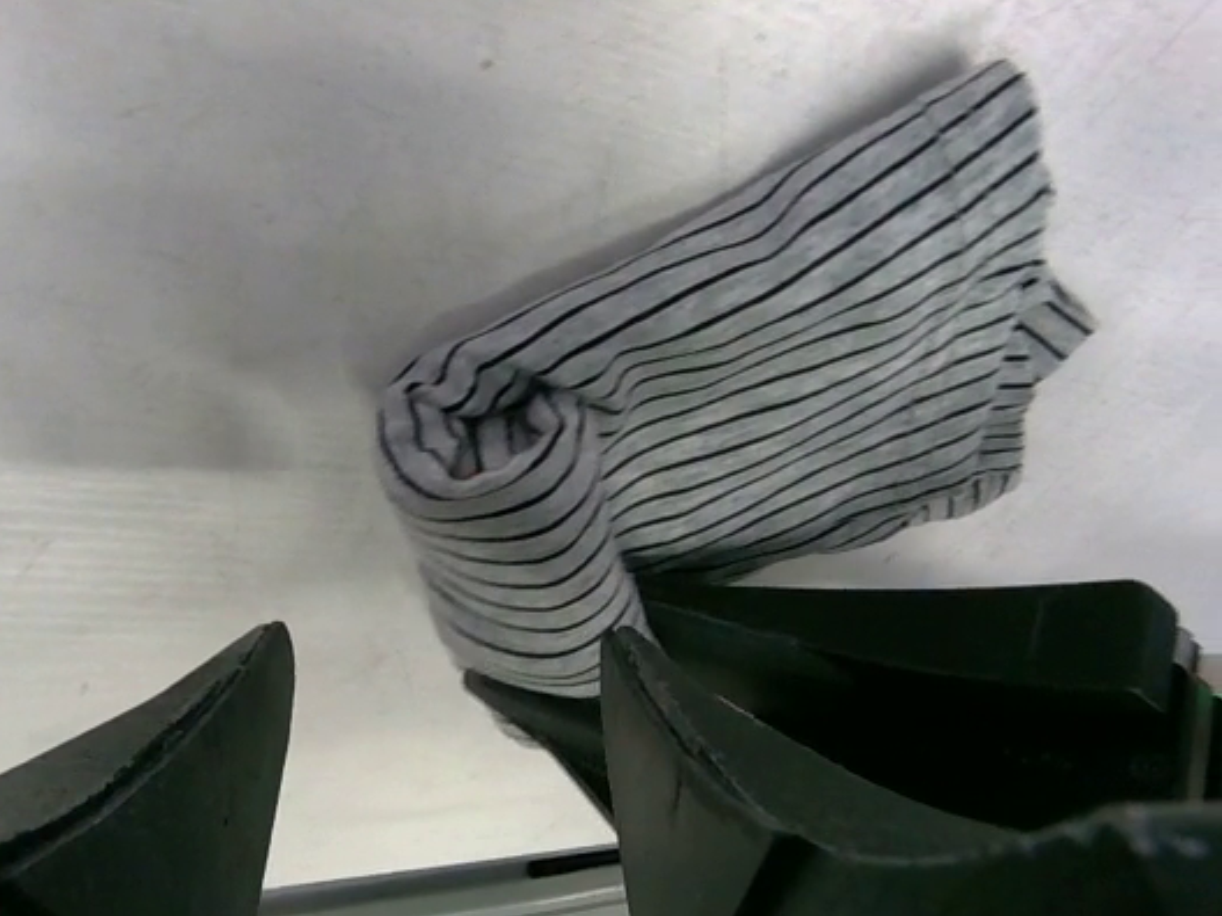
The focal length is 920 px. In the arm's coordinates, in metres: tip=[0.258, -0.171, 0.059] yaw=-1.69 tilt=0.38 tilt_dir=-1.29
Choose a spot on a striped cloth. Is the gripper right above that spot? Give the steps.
Striped cloth: at (801, 376)
Spot straight below the gripper: (398, 522)
Error right in the picture ≈ 0.086 m
Error up in the picture ≈ 0.012 m
Picture right, in the arm's axes = (cos(yaw), sin(yaw)) = (cos(-1.69), sin(-1.69)) = (-0.119, -0.993)
Picture up, in the arm's axes = (-sin(yaw), cos(yaw)) = (0.993, -0.119)
Move = error right × picture right + error up × picture up = 0.086 × (-0.119, -0.993) + 0.012 × (0.993, -0.119) = (0.002, -0.087) m
New position = tip + move = (0.258, -0.171) + (0.002, -0.087) = (0.260, -0.258) m
Distance to move = √(0.002² + (-0.087)²) = 0.087 m
Lined up (within 0.02 m)? 0.087 ≥ 0.02, so no
